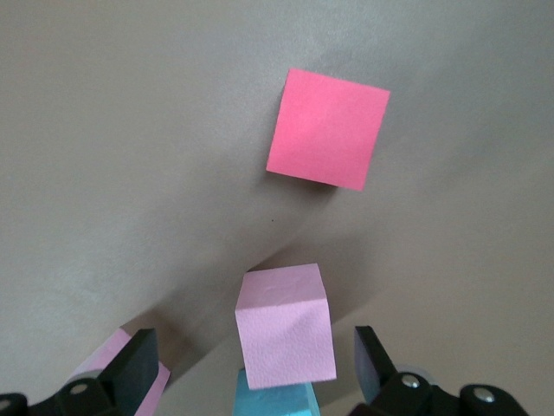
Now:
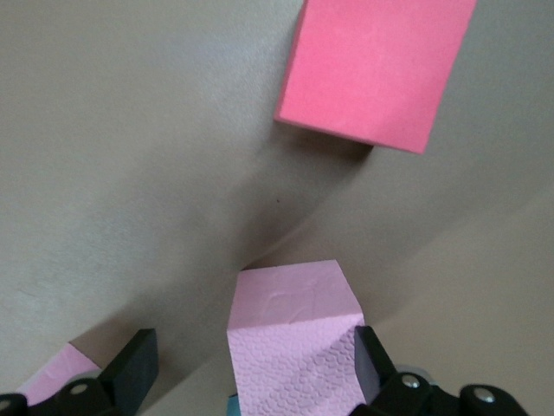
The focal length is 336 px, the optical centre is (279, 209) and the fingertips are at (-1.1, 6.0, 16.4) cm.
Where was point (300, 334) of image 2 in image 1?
[284, 313]
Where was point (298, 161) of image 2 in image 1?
[286, 193]
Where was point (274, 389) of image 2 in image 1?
[268, 352]
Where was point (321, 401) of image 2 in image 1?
[301, 361]
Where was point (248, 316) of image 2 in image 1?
[249, 301]
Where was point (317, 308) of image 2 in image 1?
[297, 295]
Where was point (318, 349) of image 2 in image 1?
[297, 324]
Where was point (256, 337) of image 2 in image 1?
[255, 315]
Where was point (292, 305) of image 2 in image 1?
[280, 294]
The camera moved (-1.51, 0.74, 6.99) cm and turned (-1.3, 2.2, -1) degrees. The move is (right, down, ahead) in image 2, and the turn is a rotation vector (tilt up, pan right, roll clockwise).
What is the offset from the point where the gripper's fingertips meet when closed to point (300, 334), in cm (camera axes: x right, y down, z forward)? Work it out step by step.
Same point in image 1: (284, 313)
Lens distortion: small
Without the rotation = (284, 313) rotated by (1.3, -2.2, 1) degrees = (269, 305)
Disparity in x = 269 - 300 = -31 px
Pixels from centre = 269 - 279 = -10 px
Depth = (focal length · move right - pixels from centre · move ahead) / disparity = (336 · (-1.51) - (-10) · 6.99) / (-31) = (-507.36 - (-69.9)) / (-31) = -437.46 / (-31) = 14.1 cm
Right of the camera = (x - centre x) · depth / focal length = (300 - 279) · 14.1 / 336 = 0.9 cm
Down from the camera = (y - centre y) · depth / focal length = (334 - 209) · 14.1 / 336 = 5.2 cm
From the fingertips = (right, down, depth) - fingertips = (0.9, 5.2, 14.1) - (-1.1, 6.0, 16.4) = (2.0, -0.8, -2.3) cm
Between the fingers? yes
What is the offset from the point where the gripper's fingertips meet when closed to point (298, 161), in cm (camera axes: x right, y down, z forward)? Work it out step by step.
Same point in image 1: (286, 193)
Lens distortion: small
Without the rotation = (286, 193) rotated by (1.3, -2.2, 1) degrees = (273, 185)
Disparity in x = 273 - 298 = -25 px
Pixels from centre = 273 - 279 = -6 px
Depth = (focal length · move right - pixels from centre · move ahead) / disparity = (336 · (-1.51) - (-6) · 6.99) / (-25) = (-507.36 - (-41.94)) / (-25) = -465.42 / (-25) = 18.6 cm
Right of the camera = (x - centre x) · depth / focal length = (298 - 279) · 18.6 / 336 = 1.1 cm
Down from the camera = (y - centre y) · depth / focal length = (161 - 209) · 18.6 / 336 = -2.7 cm
From the fingertips = (right, down, depth) - fingertips = (1.1, -2.7, 18.6) - (-1.1, 6.0, 16.4) = (2.2, -8.7, 2.2) cm
Between the fingers? no
